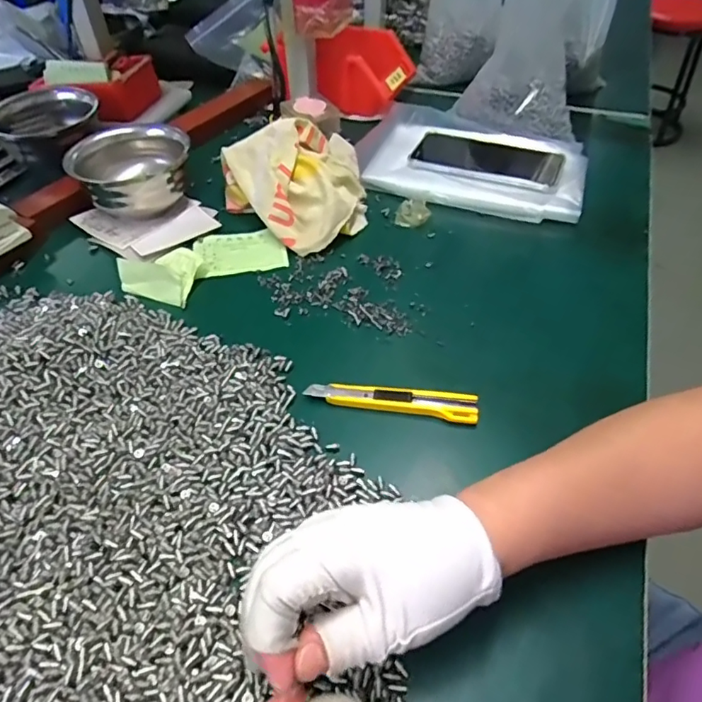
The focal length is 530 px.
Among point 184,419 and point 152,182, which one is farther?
point 152,182

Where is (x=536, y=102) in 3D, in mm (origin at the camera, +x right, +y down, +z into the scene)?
(217, -292, 623)

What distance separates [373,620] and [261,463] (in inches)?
6.52

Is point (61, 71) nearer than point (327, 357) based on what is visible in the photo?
No

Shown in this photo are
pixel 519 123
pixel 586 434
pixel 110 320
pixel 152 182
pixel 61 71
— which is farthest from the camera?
pixel 61 71

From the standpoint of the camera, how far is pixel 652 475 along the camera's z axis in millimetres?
296

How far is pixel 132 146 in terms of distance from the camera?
58.4cm

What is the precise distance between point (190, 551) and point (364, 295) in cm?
26.4

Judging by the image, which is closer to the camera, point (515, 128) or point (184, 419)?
point (184, 419)

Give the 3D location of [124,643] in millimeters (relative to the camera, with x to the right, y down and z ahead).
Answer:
(-125, 162, 293)

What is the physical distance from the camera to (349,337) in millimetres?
459

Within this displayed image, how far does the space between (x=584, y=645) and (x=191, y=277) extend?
0.415 meters

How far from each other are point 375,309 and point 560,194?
0.838 ft

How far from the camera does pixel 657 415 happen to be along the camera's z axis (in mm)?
326

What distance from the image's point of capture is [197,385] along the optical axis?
1.363 ft

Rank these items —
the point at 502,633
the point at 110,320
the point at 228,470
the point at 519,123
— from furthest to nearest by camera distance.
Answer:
the point at 519,123 > the point at 110,320 > the point at 228,470 > the point at 502,633

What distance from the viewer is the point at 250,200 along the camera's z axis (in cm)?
55.3

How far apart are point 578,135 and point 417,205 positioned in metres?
0.266

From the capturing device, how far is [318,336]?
1.504 ft

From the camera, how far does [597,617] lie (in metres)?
0.297

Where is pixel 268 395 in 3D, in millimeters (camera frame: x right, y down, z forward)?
(-64, 35, 413)

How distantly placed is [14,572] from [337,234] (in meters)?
0.379

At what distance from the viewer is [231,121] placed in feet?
2.357
